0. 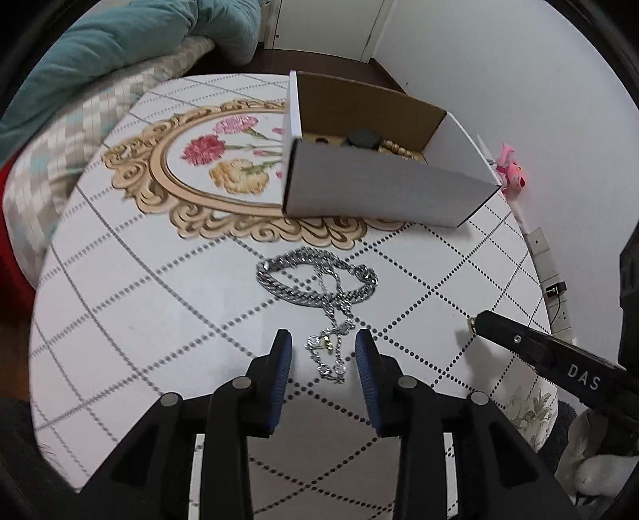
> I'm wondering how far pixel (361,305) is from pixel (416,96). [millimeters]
1581
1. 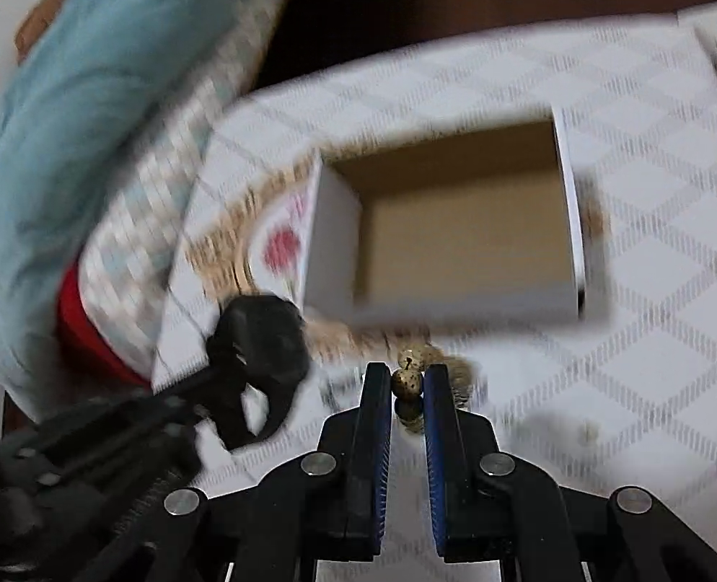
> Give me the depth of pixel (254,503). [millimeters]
69
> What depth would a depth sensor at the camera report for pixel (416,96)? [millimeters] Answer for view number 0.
1146
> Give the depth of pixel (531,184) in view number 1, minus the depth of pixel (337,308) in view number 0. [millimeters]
150
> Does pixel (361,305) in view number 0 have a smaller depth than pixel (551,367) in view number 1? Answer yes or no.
Yes
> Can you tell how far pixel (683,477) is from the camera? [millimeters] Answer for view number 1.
209
